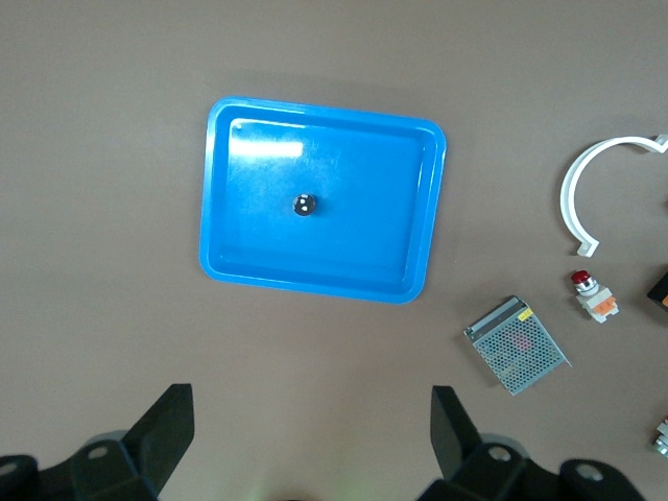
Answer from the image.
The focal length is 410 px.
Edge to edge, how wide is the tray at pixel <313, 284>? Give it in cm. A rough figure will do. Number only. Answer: 34
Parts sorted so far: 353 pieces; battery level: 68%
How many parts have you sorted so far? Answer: 353 pieces
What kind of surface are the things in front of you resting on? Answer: A plain grey-brown surface
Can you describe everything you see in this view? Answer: A blue tray with a small black ball-like object with white spots in it sits on a plain grey-brown surface. To the right are a white curved piece, a red-topped switch-like part, a metal box with a perforated face, and a few items cut off by the edge of the view. Two black gripper fingers show at the bottom.
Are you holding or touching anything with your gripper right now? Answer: No, my gripper's fingers are open and nothing is between them.
